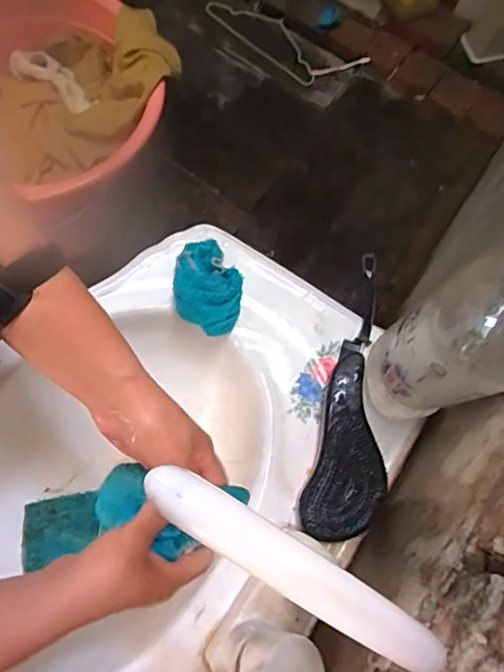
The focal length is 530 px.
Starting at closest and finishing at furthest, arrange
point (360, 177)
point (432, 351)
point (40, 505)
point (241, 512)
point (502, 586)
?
point (241, 512) < point (502, 586) < point (432, 351) < point (40, 505) < point (360, 177)

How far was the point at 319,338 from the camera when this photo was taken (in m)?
0.591

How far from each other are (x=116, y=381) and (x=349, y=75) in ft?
5.451

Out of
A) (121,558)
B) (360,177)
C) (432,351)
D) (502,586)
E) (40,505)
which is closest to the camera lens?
(502,586)

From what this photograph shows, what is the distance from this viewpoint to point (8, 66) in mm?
1018

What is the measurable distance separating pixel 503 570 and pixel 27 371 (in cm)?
44.6

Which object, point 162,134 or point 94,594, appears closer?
point 94,594

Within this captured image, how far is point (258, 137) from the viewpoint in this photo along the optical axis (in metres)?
1.629

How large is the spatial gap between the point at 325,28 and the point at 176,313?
1.516 meters

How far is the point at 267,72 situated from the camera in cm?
165.8

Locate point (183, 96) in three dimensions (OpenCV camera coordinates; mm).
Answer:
(-226, -752, 1647)

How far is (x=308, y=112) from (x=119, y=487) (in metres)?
1.530

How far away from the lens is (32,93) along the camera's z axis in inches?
40.24

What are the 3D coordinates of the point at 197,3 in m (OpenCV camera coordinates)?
(-0.190, -1.104, 1.741)

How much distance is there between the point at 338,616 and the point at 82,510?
0.439m

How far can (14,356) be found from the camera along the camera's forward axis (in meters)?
0.522

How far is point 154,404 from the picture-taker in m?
0.354

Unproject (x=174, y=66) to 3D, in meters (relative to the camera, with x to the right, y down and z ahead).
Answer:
(-0.149, -0.503, 0.975)

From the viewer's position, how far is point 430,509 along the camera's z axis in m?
0.454

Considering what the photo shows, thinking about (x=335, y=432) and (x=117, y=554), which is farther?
(x=335, y=432)

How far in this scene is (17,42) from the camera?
103.6 cm

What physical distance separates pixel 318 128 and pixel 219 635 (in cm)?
155.8

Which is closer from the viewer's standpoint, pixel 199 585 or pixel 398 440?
pixel 199 585
